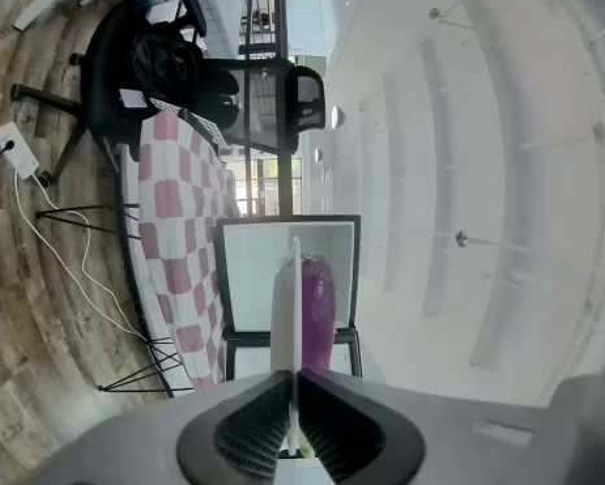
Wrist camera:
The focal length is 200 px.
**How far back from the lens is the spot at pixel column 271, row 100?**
about 90.3cm

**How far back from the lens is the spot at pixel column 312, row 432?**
about 7.3cm

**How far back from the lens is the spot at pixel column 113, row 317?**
about 81.8cm

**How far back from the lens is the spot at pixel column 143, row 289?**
about 105.0cm

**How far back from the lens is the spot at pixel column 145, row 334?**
about 104.9cm

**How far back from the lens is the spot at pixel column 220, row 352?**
about 58.3cm

